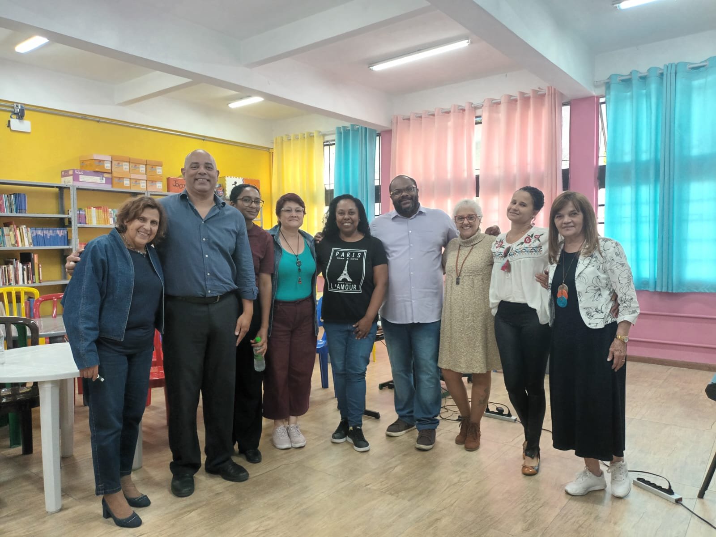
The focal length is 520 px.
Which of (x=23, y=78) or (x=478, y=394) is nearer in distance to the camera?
(x=478, y=394)

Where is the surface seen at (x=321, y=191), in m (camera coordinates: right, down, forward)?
(-0.55, -1.16, 7.82)

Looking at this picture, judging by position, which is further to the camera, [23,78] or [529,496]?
[23,78]

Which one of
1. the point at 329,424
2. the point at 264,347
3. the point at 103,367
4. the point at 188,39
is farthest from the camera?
the point at 188,39

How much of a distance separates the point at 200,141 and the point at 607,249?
258 inches

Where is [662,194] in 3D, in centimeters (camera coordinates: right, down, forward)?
(291, -70, 499)

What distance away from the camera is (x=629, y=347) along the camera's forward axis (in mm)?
5352

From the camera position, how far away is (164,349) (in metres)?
2.39

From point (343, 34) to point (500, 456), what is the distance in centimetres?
333

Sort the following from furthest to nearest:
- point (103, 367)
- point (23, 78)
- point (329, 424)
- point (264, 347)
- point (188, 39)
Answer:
point (23, 78)
point (188, 39)
point (329, 424)
point (264, 347)
point (103, 367)

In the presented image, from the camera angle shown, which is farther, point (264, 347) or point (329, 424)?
point (329, 424)

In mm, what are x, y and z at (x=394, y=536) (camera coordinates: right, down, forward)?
(143, 1060, 2068)

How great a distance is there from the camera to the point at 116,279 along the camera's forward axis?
2.07m

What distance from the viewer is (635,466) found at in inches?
107

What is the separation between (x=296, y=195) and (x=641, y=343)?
4191mm

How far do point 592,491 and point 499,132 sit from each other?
4487mm

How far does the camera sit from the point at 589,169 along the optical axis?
553cm

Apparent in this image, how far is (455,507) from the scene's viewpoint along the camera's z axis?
2293mm

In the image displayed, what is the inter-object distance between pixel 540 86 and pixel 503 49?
1.82 m

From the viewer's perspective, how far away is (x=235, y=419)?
9.12ft

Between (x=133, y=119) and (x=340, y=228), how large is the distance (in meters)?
5.06

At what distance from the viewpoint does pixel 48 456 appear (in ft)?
7.38

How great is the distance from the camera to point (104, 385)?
6.73 feet
